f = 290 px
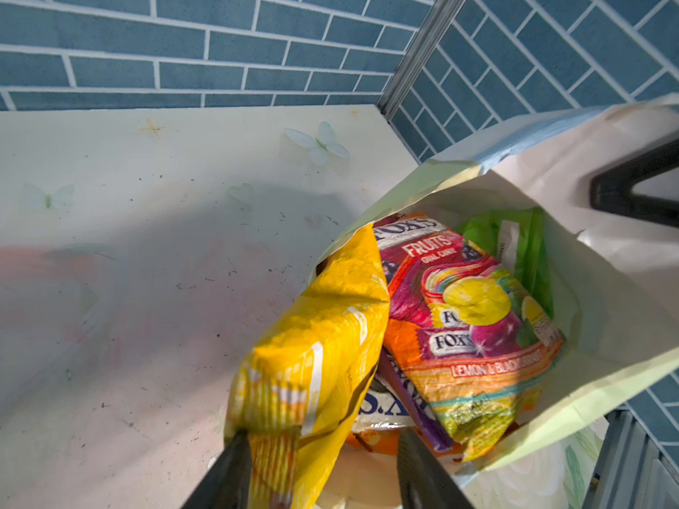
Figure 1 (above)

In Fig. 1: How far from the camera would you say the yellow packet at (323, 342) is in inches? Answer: approximately 4 inches
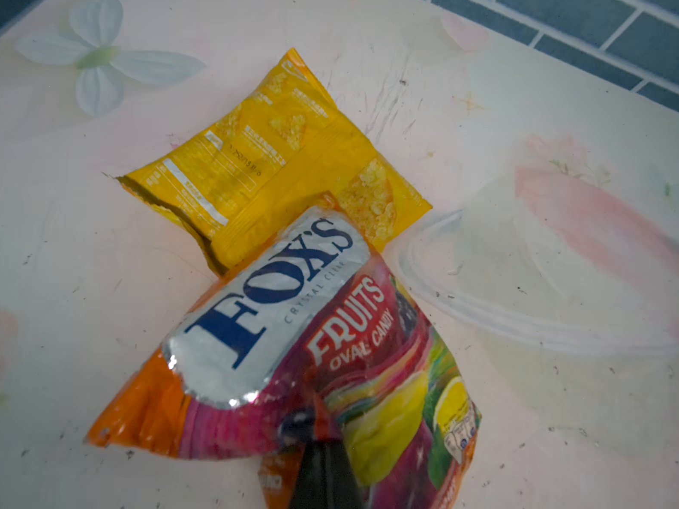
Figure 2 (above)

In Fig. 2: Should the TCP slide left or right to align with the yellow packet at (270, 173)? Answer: left
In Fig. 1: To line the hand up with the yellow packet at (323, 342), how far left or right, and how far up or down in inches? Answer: 0 inches to the right, 1 inch up
